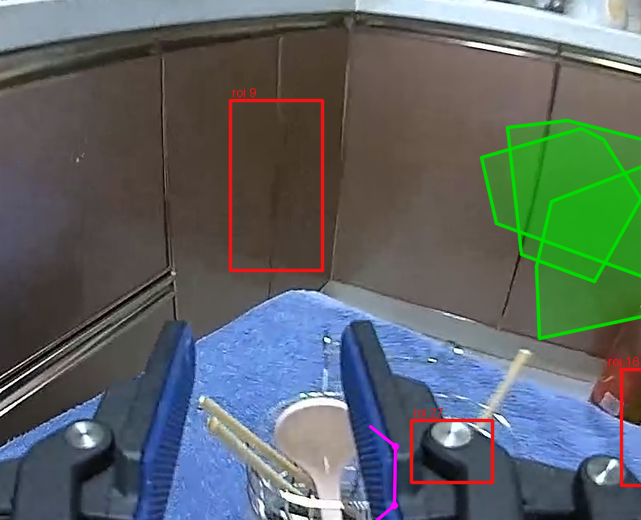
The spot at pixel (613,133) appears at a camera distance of 91.7 centimeters.
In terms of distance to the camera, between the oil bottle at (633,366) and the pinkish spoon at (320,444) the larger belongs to the oil bottle.
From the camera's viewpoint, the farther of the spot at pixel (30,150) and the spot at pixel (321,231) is the spot at pixel (321,231).
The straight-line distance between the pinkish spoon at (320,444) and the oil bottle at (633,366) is 90.9 centimeters.
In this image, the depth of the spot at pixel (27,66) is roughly 41.2 centimeters.
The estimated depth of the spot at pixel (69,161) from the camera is 50.1 centimeters.
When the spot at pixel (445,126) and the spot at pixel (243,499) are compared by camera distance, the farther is the spot at pixel (445,126).
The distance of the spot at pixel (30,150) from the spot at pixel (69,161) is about 5.5 centimeters.
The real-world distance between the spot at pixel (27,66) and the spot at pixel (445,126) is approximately 86.2 centimeters.
